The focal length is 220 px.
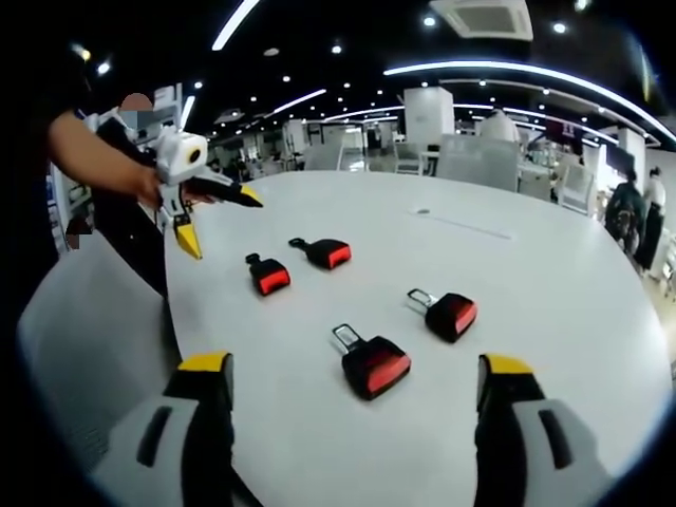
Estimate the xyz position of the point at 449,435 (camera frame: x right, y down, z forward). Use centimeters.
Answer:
(8.3, 14.0, 12.0)

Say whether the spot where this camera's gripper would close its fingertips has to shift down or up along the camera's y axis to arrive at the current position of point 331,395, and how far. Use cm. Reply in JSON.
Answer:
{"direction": "down", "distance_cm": 6.0}

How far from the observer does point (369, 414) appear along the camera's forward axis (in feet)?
0.496

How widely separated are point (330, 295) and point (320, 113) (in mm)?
7046

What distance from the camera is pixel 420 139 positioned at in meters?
4.237

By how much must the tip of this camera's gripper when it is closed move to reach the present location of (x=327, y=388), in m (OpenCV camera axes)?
(-0.020, 0.056, 0.052)

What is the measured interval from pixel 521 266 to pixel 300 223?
51.4 cm

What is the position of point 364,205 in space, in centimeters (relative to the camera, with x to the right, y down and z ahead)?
(5.9, -16.0, 65.4)

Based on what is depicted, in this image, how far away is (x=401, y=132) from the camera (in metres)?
4.901

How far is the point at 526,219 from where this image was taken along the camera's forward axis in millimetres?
501

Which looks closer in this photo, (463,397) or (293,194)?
(463,397)

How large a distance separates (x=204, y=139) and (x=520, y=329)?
19.36 inches

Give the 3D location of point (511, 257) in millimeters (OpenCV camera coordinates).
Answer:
(314, -3, 335)

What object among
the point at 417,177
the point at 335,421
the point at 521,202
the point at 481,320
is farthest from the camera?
the point at 417,177

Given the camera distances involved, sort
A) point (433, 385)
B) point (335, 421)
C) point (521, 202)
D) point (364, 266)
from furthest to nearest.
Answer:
1. point (521, 202)
2. point (364, 266)
3. point (433, 385)
4. point (335, 421)

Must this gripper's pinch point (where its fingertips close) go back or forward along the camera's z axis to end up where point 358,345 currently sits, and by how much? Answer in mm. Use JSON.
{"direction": "forward", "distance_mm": 84}

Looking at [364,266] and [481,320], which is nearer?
[481,320]

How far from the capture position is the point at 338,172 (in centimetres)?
136.4

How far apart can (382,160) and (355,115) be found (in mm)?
1846

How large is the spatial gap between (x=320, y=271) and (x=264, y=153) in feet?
22.082

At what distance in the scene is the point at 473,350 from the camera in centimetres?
19.1

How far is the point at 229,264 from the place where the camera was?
0.404 m

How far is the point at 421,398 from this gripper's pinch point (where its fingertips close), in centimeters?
9.1

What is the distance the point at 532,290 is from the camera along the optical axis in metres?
0.247

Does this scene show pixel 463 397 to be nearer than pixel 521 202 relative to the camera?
Yes

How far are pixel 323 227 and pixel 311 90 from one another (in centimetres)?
560.7

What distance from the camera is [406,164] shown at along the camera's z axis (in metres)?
2.913
